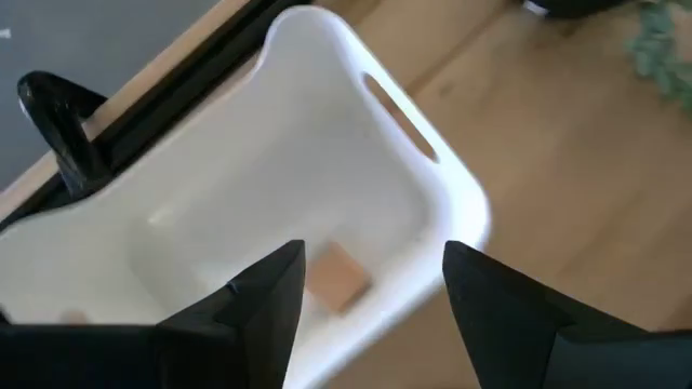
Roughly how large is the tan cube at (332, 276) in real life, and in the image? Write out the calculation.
True span: about 3.5 cm
Edge pixels: (316, 260), (357, 300)
Span in pixels = sqrt((357 - 316)^2 + (300 - 260)^2) = 57 px
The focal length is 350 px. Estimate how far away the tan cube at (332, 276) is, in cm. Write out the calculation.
Depth = focal length * true span / span in pixels = 350 * 3.5 / 57 = 21.5 cm
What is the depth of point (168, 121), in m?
0.226
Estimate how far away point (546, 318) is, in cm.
6.2
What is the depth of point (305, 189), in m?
0.233
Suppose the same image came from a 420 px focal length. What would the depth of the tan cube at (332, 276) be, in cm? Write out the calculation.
Depth = focal length * true span / span in pixels = 420 * 3.5 / 57 = 25.8 cm
